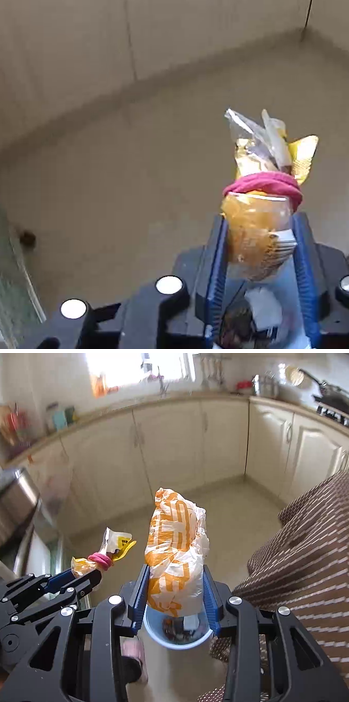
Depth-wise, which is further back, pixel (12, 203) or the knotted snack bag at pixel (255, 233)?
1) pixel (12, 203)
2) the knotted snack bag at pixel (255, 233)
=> 1) pixel (12, 203)
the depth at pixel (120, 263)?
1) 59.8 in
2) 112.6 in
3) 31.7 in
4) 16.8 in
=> 3) 31.7 in
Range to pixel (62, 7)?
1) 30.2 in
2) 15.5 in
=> 1) 30.2 in
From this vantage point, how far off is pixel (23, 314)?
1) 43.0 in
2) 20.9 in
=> 2) 20.9 in
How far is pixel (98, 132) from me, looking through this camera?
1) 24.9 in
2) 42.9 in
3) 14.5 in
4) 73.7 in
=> 2) 42.9 in
